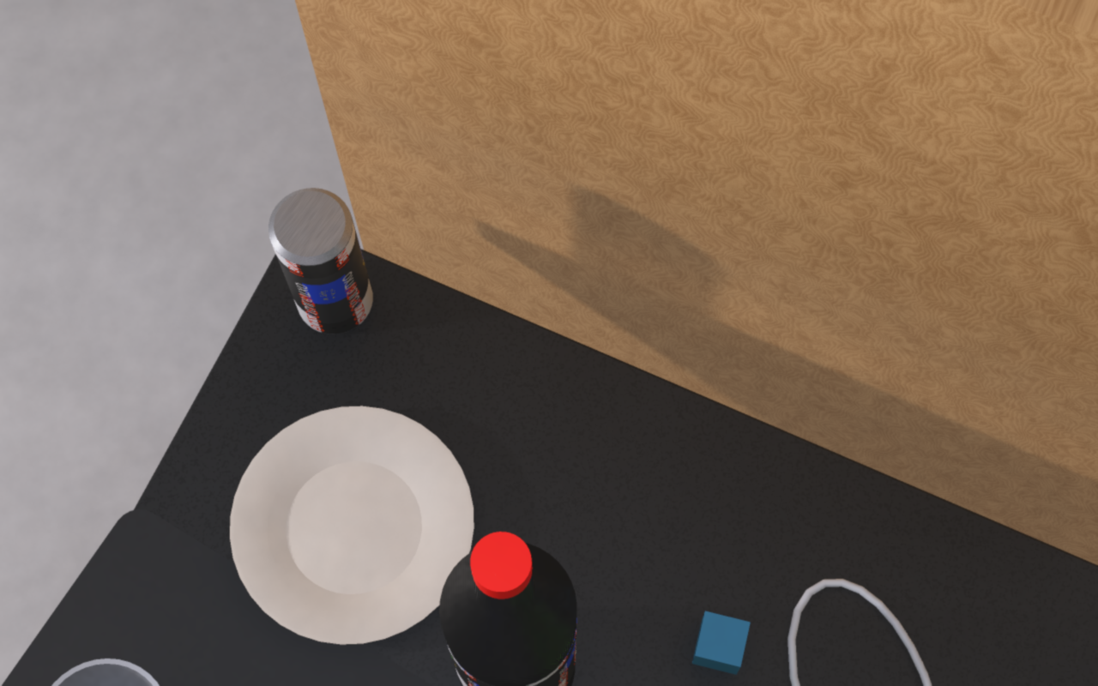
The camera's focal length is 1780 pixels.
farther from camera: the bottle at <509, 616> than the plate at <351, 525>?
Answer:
No
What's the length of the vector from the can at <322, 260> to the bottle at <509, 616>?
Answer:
296 mm
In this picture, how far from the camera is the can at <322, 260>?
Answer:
1111 mm
